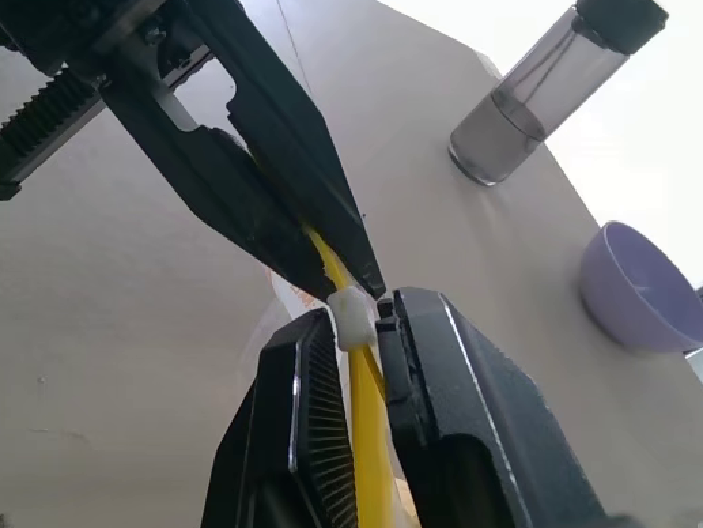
In this picture, how far from the camera is the spot at (211, 350) in metres?
0.230 meters
What's the distance to the spot at (129, 278) from the camera position in metres?
0.225 meters
How far does the spot at (283, 143) lie from the point of view of this shot in metres?
0.118 meters
Range to the spot at (564, 110) in metres?
0.488 meters
